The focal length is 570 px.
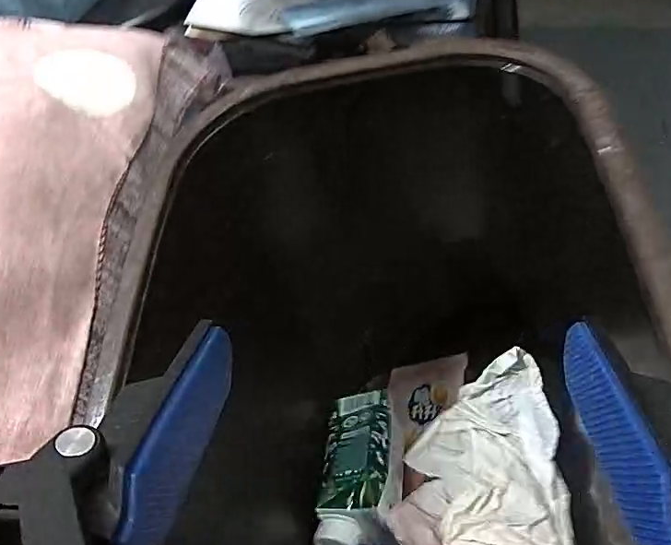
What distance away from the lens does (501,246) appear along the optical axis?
34.6 cm

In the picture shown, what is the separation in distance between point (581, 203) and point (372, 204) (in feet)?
0.444

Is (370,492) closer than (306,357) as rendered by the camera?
Yes

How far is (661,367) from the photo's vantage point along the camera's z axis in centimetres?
15.7

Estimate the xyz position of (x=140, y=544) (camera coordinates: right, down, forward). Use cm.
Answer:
(-2.9, 4.1, 7.3)

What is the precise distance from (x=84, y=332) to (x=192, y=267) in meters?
0.061

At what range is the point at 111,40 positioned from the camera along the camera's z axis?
1.196 feet

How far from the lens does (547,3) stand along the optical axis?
142.7 centimetres

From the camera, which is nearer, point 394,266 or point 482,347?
point 394,266

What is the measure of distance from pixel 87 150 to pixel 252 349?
144 millimetres

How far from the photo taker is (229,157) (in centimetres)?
28.9

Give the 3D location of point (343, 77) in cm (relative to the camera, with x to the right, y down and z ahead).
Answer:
(0.3, -10.0, 27.9)

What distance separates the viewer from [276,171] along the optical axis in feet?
1.019

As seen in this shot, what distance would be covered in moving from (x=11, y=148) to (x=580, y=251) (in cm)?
28.2

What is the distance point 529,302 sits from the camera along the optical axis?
1.196 ft

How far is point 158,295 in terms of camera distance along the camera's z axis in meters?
0.232

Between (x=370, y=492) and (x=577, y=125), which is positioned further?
(x=370, y=492)
